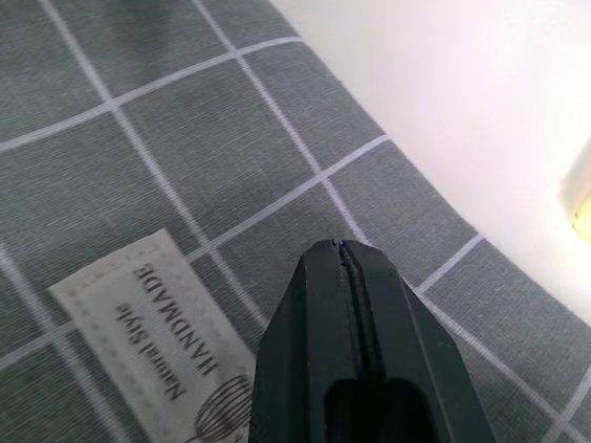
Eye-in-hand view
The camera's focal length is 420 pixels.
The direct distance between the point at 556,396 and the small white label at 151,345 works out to 9cm.
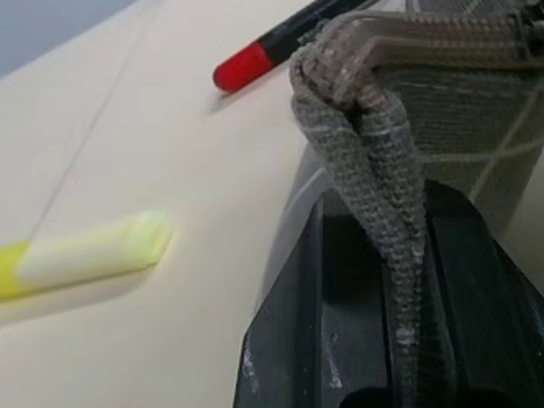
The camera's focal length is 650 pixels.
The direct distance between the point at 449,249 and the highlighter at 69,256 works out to 28cm.
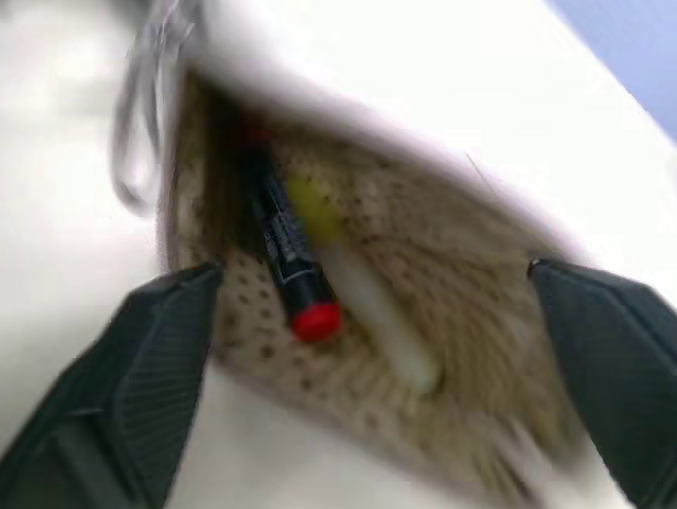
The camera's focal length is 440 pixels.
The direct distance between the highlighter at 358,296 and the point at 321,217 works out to 4cm.
